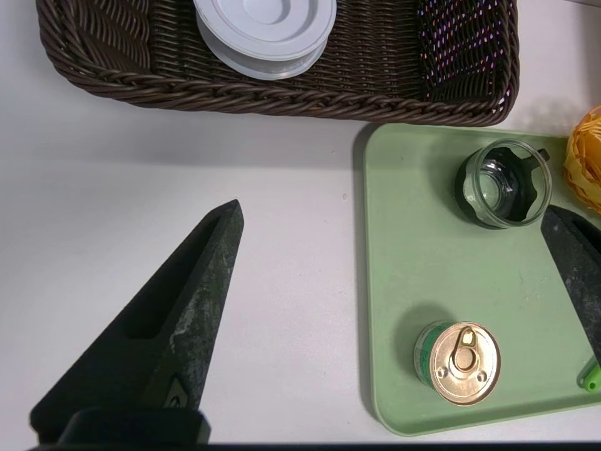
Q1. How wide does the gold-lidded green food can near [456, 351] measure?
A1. Approximately 70 mm.

